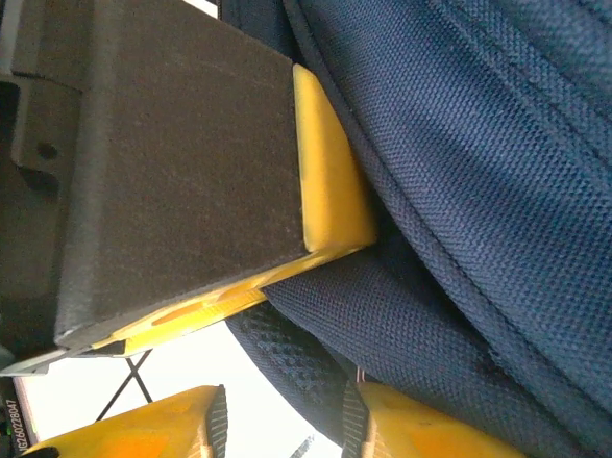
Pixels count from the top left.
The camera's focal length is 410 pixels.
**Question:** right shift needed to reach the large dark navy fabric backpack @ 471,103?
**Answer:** Yes.

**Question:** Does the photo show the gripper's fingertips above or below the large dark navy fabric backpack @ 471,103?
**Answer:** Below.

